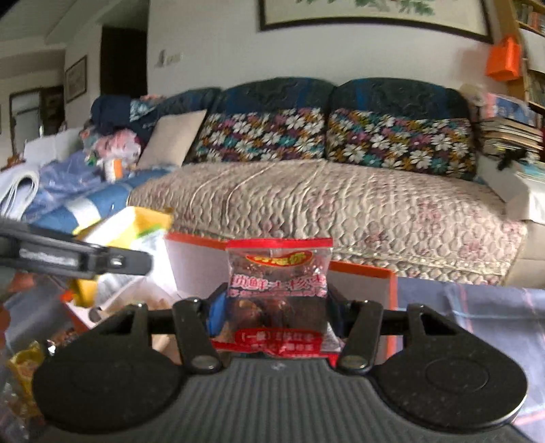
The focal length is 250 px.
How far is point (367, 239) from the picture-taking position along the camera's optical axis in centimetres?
68.6

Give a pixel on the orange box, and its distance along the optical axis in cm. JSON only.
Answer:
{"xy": [361, 272], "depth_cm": 22.2}

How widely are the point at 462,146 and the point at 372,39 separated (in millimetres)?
891

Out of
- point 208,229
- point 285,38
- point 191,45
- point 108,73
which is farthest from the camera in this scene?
point 108,73

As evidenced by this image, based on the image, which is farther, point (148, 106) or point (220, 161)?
point (148, 106)

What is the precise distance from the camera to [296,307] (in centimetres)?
11.9

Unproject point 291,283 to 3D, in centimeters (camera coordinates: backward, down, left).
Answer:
(-12.7, 2.9, -0.5)

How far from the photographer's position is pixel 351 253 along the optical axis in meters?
0.713

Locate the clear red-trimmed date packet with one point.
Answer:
(277, 286)

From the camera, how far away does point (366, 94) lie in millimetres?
1172

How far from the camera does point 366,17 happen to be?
1.154m

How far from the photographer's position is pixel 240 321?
4.64 inches

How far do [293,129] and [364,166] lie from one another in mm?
420

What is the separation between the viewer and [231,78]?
1572 millimetres

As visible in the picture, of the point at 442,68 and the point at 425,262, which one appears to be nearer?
the point at 425,262

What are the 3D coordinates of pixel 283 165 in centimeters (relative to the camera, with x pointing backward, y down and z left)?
(-110.6, -27.0, -1.1)

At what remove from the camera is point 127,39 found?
2.211 m

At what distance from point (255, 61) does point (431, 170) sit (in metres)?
1.326

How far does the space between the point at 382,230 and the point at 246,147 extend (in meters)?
0.846
